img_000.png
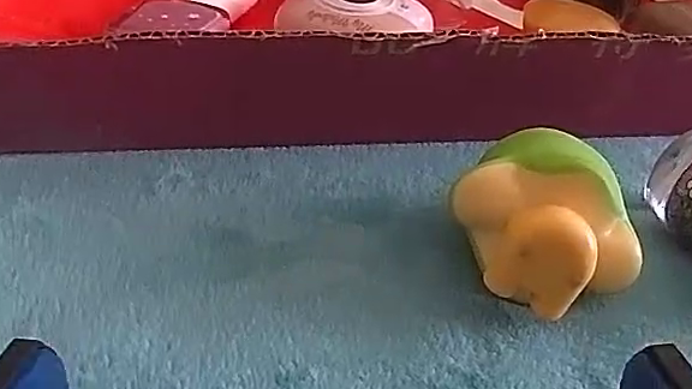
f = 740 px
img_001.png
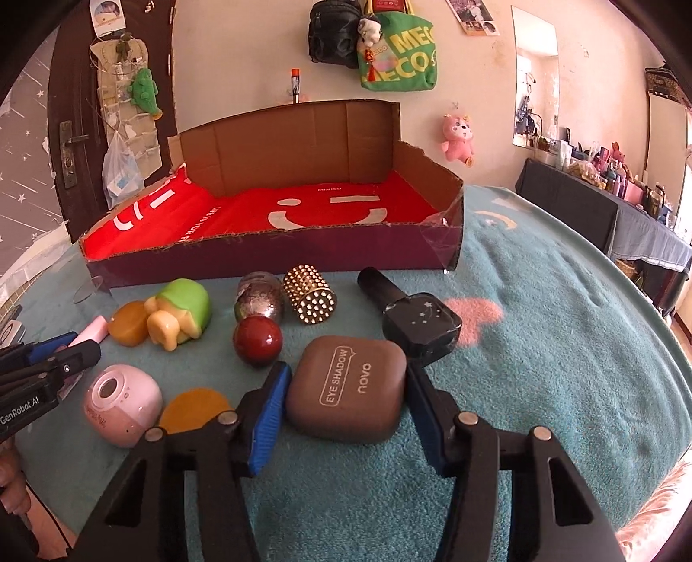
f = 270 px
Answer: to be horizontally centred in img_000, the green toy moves left.
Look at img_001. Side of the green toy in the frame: left.
